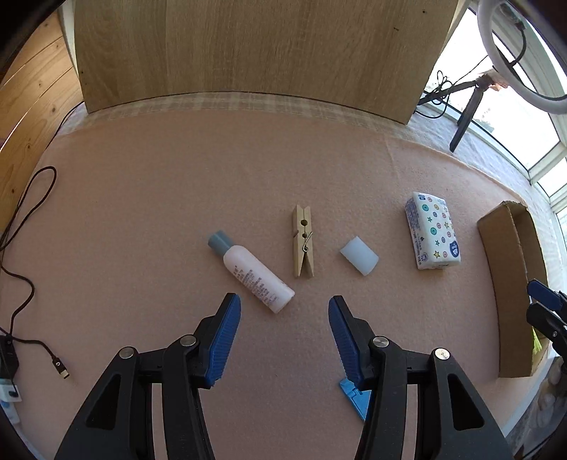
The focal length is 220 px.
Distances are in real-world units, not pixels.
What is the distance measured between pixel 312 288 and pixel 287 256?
3.2cm

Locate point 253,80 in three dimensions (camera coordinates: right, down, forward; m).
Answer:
(-0.042, -0.218, 0.236)

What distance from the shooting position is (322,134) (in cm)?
23.4

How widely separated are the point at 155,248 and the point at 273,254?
0.10 metres

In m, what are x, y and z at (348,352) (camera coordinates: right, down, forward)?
(0.027, 0.048, 0.081)

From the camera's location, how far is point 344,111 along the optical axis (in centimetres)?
26.8

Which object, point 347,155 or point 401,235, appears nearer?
point 401,235

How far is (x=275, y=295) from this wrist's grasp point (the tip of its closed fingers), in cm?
1.1

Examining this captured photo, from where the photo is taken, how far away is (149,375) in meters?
0.06

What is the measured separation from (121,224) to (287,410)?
20.9 cm

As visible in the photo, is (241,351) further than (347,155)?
No

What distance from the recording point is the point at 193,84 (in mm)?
227

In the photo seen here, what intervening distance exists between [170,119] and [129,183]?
104 mm

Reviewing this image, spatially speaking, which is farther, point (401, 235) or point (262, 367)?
point (401, 235)

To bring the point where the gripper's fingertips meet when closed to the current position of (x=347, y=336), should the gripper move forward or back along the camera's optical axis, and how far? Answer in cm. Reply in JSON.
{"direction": "back", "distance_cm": 4.4}

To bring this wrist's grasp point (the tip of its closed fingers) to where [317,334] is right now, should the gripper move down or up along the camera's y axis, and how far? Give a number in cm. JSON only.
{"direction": "down", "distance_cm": 3.5}

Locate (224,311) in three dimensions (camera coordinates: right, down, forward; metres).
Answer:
(-0.029, 0.034, 0.100)

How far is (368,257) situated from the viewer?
0.17 metres

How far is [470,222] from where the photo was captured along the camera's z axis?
0.23 m

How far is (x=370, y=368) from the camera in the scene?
0.217 feet

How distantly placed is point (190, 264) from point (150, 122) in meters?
0.20

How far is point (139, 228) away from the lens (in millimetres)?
159

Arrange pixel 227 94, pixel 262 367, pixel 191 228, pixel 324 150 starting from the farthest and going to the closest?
pixel 227 94
pixel 324 150
pixel 191 228
pixel 262 367

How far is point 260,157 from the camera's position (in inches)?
8.09

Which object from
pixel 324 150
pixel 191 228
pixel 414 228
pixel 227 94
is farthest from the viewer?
pixel 227 94

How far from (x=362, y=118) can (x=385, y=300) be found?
25.4 cm

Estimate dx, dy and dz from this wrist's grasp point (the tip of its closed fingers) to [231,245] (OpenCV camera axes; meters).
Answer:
(-0.038, -0.032, 0.022)
